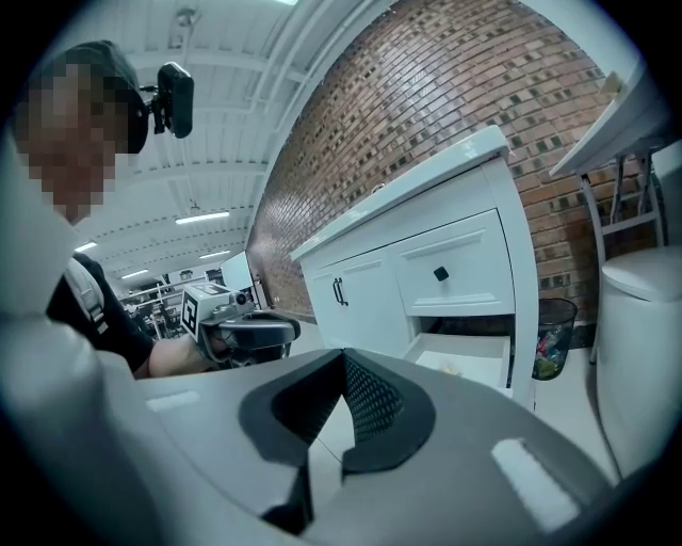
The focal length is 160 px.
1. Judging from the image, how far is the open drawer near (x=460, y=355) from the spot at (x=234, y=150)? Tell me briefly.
About 3245 mm.
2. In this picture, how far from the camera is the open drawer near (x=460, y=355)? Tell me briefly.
Roughly 350 mm.
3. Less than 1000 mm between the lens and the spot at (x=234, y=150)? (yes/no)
No.
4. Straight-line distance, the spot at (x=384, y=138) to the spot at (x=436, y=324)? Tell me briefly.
Looks like 1019 mm.
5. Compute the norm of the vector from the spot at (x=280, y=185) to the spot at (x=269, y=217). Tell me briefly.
Around 806 mm, point to point.
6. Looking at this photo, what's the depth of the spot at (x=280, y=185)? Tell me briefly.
Somewhere near 2040 mm.
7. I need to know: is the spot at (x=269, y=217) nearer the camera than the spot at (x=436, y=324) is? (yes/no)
No.
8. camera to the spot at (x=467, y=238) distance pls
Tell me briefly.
Maybe 287 mm.
